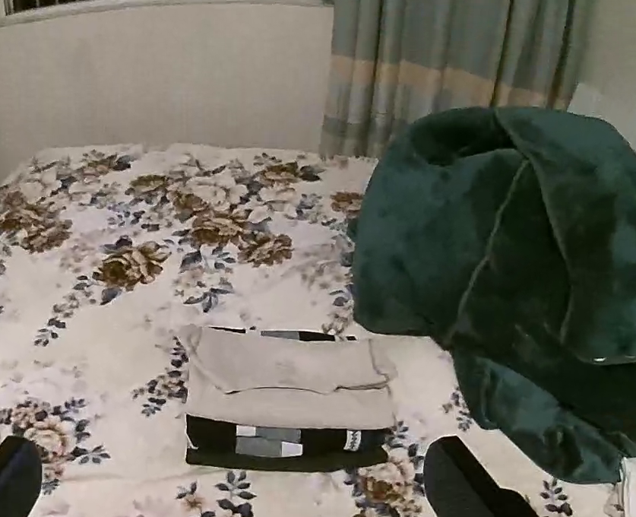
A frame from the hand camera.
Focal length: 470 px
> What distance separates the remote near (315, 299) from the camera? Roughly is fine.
no remote in view
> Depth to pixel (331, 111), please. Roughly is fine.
119 cm
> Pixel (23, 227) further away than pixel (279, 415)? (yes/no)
yes
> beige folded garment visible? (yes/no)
yes
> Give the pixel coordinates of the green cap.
green cap not found
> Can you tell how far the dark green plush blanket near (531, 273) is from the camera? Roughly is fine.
64 cm
